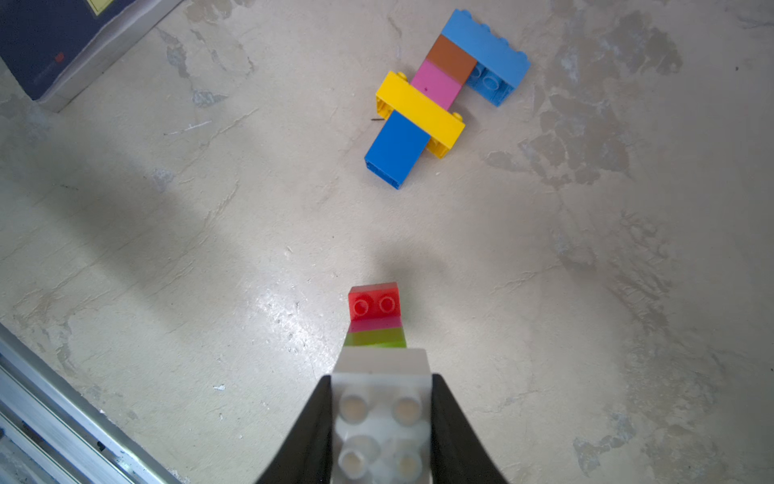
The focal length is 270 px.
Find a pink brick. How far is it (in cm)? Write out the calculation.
Position in the image: (431, 81)
Opposite edges: (417, 71), (455, 98)
Apparent size = √((455 - 417)² + (98 - 71)²) = 47 px
True size ≈ 3.2 cm
Depth = focal length · true size / apparent size = 270 · 3.2 / 47 = 18.4 cm
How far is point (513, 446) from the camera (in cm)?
23.4
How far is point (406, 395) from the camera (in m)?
0.087
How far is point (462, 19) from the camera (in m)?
0.189
